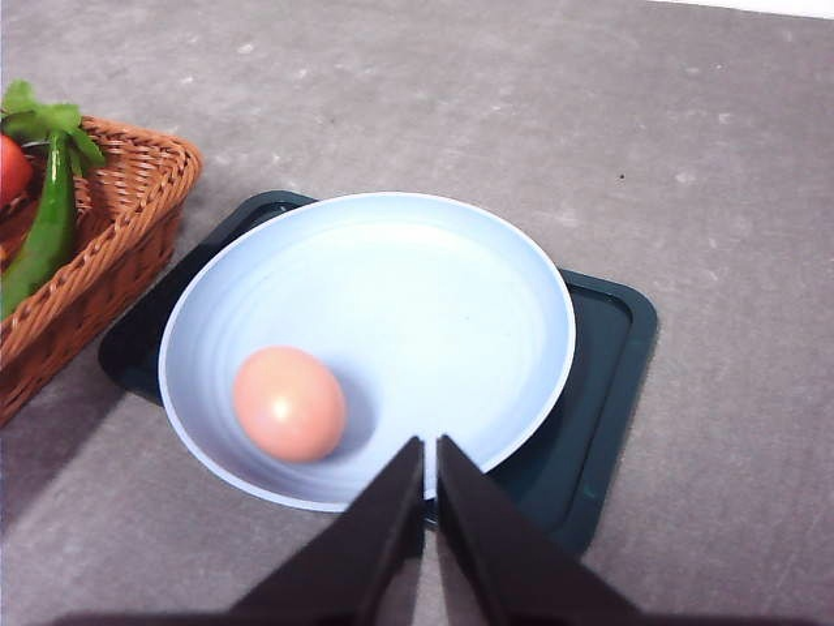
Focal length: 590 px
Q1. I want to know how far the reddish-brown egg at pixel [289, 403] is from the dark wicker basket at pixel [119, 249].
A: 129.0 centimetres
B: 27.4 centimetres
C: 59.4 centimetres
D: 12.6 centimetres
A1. D

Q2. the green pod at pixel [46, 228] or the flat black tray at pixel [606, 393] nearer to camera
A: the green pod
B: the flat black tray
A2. B

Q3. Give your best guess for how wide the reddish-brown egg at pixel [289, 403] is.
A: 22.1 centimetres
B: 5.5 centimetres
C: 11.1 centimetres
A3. B

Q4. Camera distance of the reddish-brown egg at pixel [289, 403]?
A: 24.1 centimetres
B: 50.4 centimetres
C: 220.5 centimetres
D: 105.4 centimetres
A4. A

